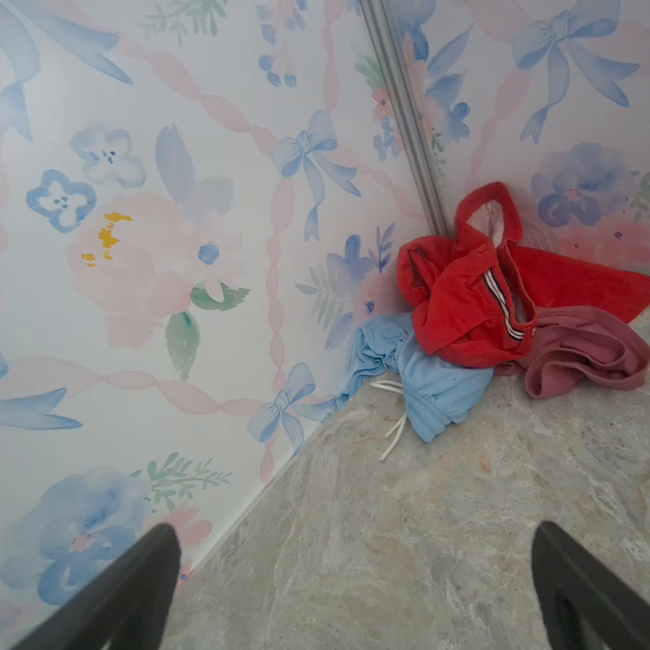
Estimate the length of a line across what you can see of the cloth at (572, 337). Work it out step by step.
True size ~ 10.1 cm
Edge pixels: (570, 307), (577, 383)
Size in the image = sqrt((577 - 570)**2 + (383 - 307)**2) = 76 px
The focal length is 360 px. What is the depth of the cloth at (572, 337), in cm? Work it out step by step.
Depth = focal length * true size / size in the image = 360 * 10.1 / 76 = 47.8 cm
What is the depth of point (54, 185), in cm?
41.1
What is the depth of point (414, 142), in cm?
74.5
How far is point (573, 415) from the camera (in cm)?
46.5
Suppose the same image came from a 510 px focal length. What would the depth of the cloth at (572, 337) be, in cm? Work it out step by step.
Depth = focal length * true size / size in the image = 510 * 10.1 / 76 = 67.8 cm
